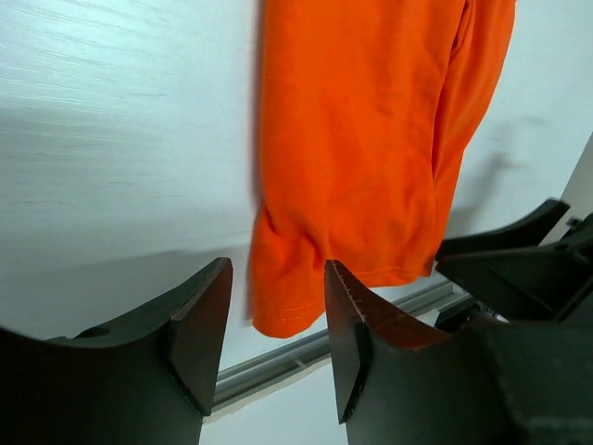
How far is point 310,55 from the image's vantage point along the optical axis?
15.8 centimetres

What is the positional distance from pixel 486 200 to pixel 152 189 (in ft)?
1.149

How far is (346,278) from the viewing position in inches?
4.67

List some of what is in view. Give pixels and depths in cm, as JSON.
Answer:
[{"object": "hem", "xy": [306, 311], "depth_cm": 21.6}, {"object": "metal rail", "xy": [279, 362], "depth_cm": 25.8}]

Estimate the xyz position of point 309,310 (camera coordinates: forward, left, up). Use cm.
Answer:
(21.8, -1.2, -5.0)

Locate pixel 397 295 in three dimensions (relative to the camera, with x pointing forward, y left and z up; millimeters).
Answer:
(340, -102, -65)

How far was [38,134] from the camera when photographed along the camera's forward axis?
0.114 m

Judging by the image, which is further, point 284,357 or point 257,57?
point 284,357

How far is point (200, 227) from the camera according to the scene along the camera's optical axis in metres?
0.167

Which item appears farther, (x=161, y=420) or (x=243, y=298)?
(x=243, y=298)

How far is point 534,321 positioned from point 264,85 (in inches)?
9.76

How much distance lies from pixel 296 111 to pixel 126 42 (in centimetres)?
7.3

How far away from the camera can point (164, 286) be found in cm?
16.8

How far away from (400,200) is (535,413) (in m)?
0.213

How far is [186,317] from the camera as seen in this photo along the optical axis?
89 millimetres

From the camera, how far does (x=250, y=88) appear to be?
6.04 inches

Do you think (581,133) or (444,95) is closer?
(444,95)

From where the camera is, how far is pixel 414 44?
0.637 feet
